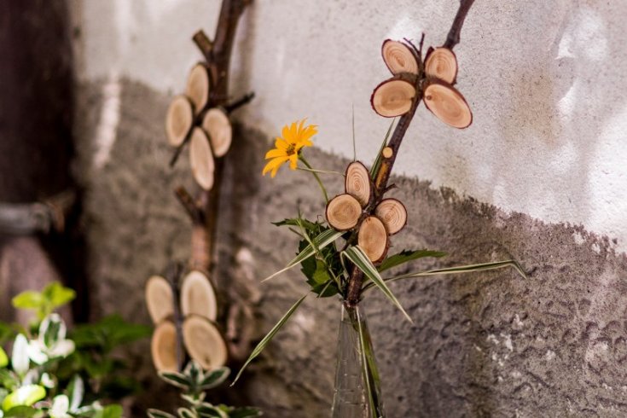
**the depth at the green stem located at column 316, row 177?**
93.2 cm

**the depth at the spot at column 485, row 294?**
97.7 cm

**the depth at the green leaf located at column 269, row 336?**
92.6 cm

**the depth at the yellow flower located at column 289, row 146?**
92.9 cm

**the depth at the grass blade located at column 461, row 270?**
91.7 cm

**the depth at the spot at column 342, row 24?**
109.1 cm

